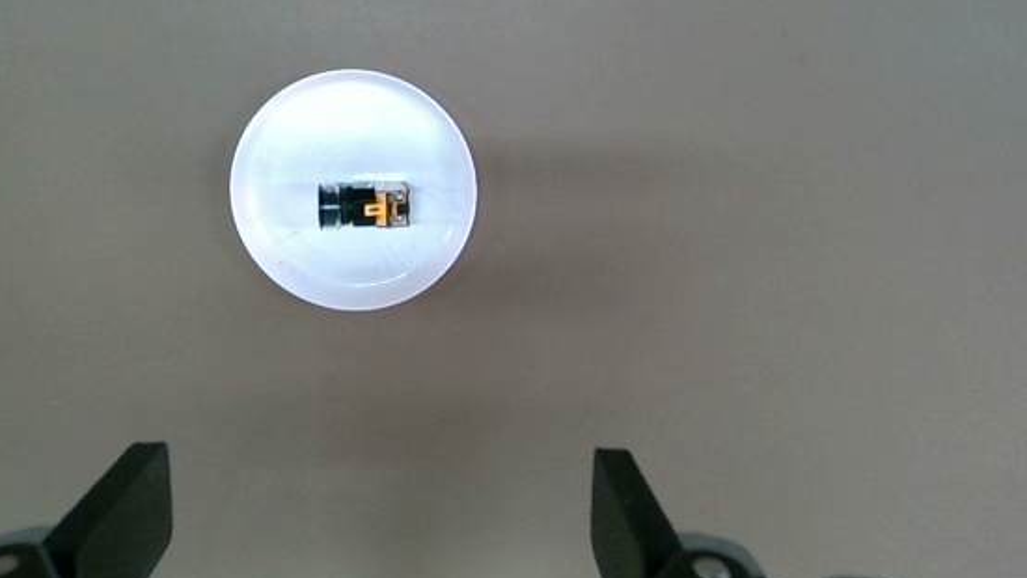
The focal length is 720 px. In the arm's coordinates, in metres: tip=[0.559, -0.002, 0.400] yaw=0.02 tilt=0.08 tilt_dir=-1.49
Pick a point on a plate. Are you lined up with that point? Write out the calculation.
Plate: at (301, 127)
Where the gripper would land: (413, 180)
Error right in the picture ≈ -0.085 m
Error up in the picture ≈ 0.042 m
Picture right, in the arm's axes = (cos(yaw), sin(yaw)) = (cos(0.02), sin(0.02)) = (1.000, 0.020)
Picture up, in the arm's axes = (-sin(yaw), cos(yaw)) = (-0.020, 1.000)
Move = error right × picture right + error up × picture up = -0.085 × (1.000, 0.020) + 0.042 × (-0.020, 1.000) = (-0.086, 0.040) m
New position = tip + move = (0.559, -0.002) + (-0.086, 0.040) = (0.473, 0.038) m
Length of the move = √((-0.086)² + 0.040²) = 0.095 m
Lined up (within 0.02 m)? 0.095 ≥ 0.02, so no
